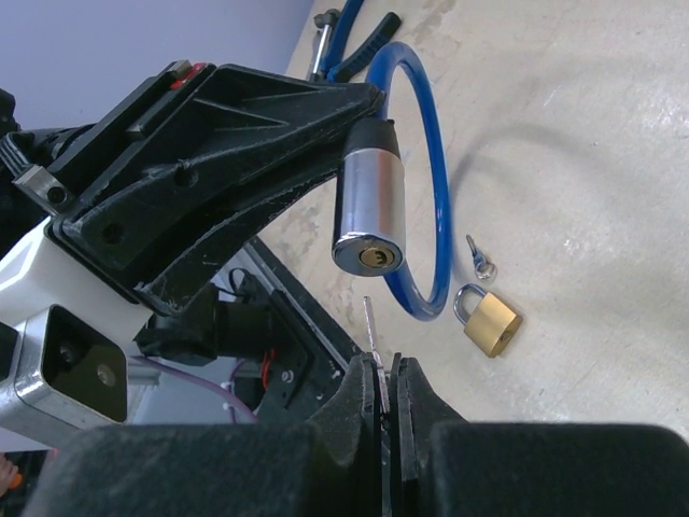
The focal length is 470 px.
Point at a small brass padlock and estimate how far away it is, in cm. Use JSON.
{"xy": [492, 322], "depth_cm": 33.0}
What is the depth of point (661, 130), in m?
0.28
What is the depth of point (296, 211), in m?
0.58
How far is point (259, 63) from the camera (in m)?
0.68
